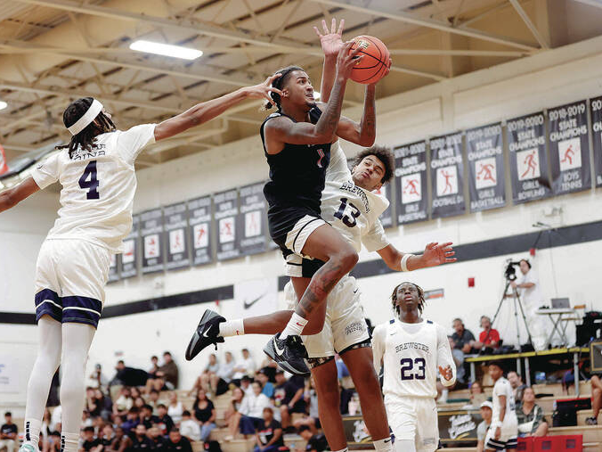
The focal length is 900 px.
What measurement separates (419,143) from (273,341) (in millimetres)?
15279

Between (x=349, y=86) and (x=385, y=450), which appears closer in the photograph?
(x=385, y=450)

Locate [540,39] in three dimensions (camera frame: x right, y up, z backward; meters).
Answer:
(4.96, 3.85, -18.47)

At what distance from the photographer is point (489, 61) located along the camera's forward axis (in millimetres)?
20080

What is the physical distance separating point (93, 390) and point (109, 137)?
1915cm

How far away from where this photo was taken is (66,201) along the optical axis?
551 cm

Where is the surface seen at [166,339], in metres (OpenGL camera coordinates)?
(-3.93, -3.31, -26.26)

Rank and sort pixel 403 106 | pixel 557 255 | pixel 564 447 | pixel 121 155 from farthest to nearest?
pixel 403 106 > pixel 557 255 > pixel 564 447 > pixel 121 155

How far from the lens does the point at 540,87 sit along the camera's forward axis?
1876 cm

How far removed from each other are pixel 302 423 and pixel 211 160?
11668 millimetres

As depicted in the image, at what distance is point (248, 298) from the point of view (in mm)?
24120

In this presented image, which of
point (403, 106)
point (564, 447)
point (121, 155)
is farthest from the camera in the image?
point (403, 106)

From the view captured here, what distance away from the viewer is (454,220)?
1987 cm

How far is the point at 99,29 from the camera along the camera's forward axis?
19.2 metres

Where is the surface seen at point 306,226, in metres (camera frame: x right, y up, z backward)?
(0.04, 0.00, -5.75)

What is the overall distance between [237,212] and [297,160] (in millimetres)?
18889

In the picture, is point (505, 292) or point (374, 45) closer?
point (374, 45)

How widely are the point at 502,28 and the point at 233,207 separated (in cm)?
900

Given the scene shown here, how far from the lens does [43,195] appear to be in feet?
96.9

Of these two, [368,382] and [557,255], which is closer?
[368,382]

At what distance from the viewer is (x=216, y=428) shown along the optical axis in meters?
20.5

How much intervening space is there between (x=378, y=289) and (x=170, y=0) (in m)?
8.20

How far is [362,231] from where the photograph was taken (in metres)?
6.60
